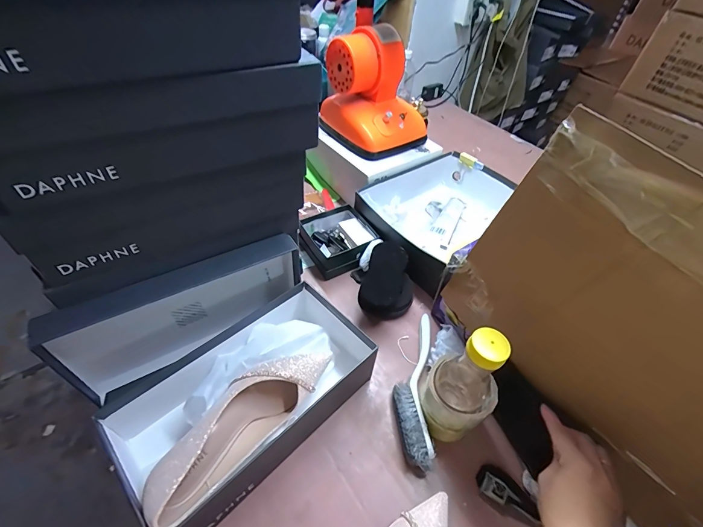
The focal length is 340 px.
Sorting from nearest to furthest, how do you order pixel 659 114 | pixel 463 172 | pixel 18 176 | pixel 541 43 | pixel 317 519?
pixel 18 176 → pixel 317 519 → pixel 463 172 → pixel 541 43 → pixel 659 114

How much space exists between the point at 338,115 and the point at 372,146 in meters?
0.116

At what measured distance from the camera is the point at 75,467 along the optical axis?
95.5cm

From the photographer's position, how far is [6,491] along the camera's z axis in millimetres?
914

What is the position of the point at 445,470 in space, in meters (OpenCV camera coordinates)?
(0.122, 0.269, 0.439)

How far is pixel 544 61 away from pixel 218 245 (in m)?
1.638

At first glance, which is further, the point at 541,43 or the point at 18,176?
the point at 541,43

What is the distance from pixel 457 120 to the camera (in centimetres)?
119.6

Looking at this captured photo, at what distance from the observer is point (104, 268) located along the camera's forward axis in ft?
1.215

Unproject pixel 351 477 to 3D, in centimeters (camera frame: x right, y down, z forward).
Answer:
(0.0, 26.7, 42.2)

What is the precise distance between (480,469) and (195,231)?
46.7 centimetres

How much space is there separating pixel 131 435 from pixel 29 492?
87.3 centimetres

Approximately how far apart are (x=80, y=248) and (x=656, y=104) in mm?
2100

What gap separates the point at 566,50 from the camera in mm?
1534

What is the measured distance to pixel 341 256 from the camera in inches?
24.23

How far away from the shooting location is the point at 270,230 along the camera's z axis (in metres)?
0.478

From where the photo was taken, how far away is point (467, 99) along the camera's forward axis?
1.305 metres

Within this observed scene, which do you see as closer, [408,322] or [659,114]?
[408,322]

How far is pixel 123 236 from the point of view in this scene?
1.165 feet

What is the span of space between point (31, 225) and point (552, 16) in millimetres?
1660

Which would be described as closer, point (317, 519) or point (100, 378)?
point (317, 519)

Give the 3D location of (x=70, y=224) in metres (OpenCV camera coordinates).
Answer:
(-0.261, -0.037, 0.315)

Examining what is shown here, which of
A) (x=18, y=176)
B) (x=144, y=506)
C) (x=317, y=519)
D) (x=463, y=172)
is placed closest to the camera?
(x=18, y=176)
